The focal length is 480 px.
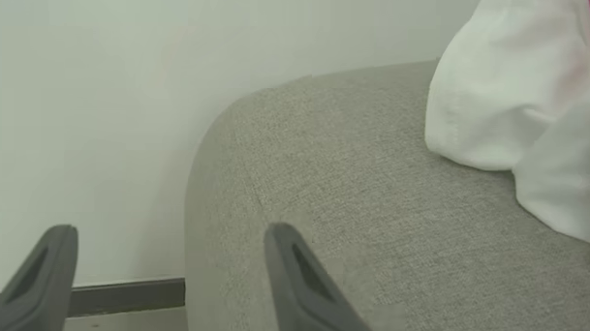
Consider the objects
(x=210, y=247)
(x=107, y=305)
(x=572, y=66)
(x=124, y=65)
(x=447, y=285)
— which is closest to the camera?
(x=447, y=285)

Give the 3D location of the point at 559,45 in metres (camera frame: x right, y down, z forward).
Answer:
(0.112, -0.051, 0.235)

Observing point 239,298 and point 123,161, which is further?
point 123,161

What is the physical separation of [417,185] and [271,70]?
0.266 m

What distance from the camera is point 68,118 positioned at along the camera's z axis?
1.475 feet

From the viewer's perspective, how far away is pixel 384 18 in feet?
1.584

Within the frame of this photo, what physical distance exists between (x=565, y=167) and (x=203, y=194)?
0.221 metres

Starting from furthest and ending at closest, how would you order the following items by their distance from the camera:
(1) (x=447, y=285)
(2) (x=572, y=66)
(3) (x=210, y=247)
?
1. (3) (x=210, y=247)
2. (2) (x=572, y=66)
3. (1) (x=447, y=285)

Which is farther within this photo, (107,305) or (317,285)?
(107,305)

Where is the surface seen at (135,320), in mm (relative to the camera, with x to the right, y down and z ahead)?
(-204, 202, 576)

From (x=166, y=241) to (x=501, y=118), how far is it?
0.410 meters

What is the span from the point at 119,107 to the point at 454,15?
12.97 inches

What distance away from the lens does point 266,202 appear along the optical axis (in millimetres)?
268

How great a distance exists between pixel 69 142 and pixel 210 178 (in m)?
0.212

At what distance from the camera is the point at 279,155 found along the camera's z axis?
30.0 centimetres

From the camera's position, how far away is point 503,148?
0.237 m

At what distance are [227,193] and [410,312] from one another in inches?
5.95

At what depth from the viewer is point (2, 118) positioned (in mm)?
432

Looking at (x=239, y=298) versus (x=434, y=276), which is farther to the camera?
(x=239, y=298)

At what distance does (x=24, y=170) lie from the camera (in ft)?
1.516

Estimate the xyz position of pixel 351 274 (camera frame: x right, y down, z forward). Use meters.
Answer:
(0.024, 0.046, 0.208)

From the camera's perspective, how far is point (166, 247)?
55.1cm

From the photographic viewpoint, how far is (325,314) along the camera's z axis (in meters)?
0.085
